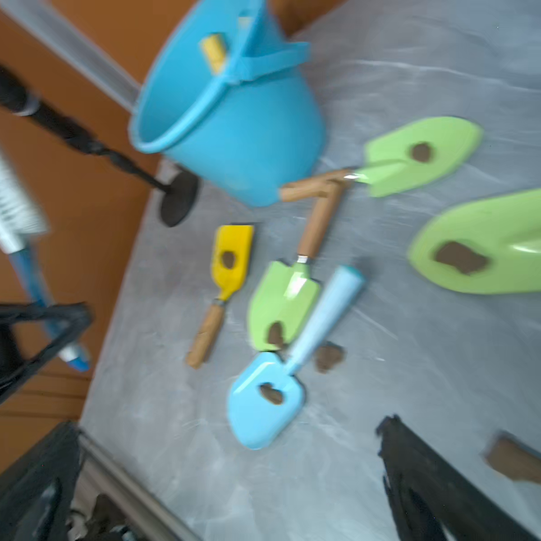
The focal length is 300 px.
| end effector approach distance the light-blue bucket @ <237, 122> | 0.26 m |
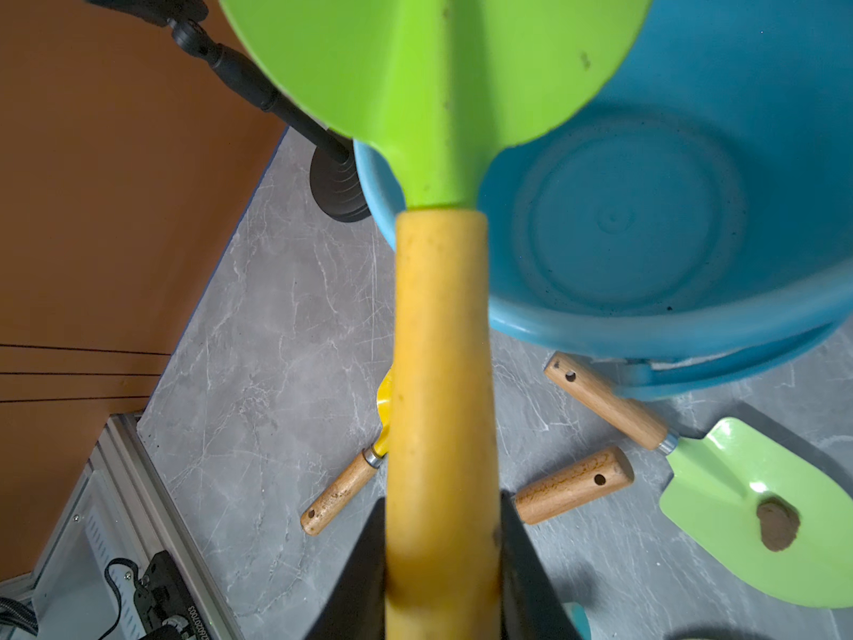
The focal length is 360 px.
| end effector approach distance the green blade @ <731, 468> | 0.09 m |
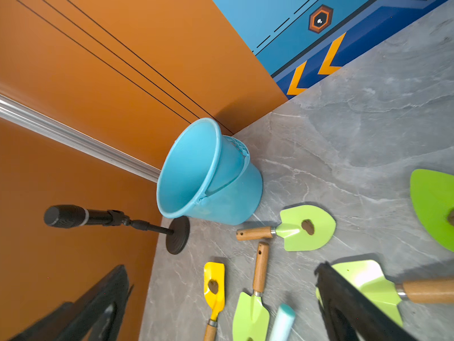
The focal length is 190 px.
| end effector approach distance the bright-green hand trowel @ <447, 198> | 0.14 m |
